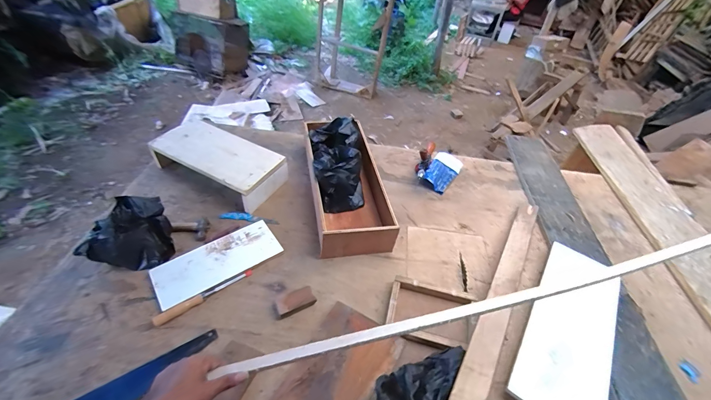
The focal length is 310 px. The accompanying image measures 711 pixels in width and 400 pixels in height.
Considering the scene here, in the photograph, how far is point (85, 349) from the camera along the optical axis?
68.6 centimetres

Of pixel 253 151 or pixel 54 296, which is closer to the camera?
pixel 54 296

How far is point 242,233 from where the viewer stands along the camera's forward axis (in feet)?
3.02

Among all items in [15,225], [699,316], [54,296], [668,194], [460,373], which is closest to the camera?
[460,373]

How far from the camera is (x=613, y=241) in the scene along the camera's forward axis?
1.06 m

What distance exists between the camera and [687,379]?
29.14 inches

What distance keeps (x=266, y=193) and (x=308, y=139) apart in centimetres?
24.5

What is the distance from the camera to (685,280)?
3.011 feet

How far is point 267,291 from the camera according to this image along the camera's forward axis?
2.693ft

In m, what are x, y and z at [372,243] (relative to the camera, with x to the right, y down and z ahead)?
(0.049, 0.126, 0.894)

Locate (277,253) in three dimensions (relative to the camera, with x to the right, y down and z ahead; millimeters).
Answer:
(-225, 156, 894)

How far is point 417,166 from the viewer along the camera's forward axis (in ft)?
3.94

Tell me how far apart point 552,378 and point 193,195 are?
1.10 meters

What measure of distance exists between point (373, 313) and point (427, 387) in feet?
0.80

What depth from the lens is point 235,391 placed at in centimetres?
64.9

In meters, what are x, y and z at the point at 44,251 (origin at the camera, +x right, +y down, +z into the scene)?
(-1.777, 0.295, 1.760)

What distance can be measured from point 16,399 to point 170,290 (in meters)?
0.31

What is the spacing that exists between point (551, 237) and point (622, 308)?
256mm

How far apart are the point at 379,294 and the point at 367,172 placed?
42.7 cm

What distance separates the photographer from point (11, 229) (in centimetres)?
182.1

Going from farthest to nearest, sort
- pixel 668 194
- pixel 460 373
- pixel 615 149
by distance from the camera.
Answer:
pixel 615 149
pixel 668 194
pixel 460 373

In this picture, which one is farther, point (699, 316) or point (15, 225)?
point (15, 225)

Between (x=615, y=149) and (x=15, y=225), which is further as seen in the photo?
(x=15, y=225)
